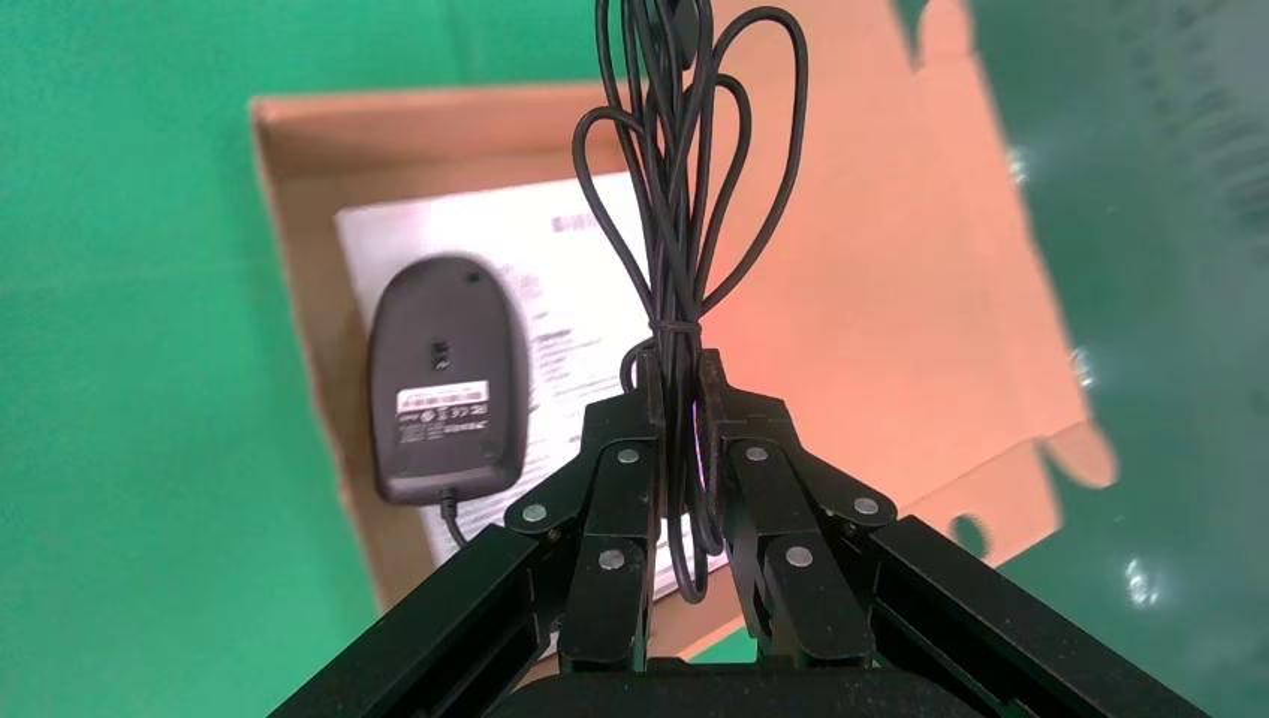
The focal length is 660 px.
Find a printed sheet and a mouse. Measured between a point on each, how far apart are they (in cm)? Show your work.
Printed sheet: at (584, 283), depth ≈ 32.1 cm
Mouse: at (446, 376), depth ≈ 25.3 cm
Difference in the image plane ≈ 6.5 cm
Depth difference = 32.1 − 25.3 = 6.8 cm
Distance = √(difference in the image plane² + depth difference²) = √(6.5² + 6.8²) = 9.4 cm
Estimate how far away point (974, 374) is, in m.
0.358
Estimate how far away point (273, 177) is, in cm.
26.5
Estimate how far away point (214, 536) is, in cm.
23.8
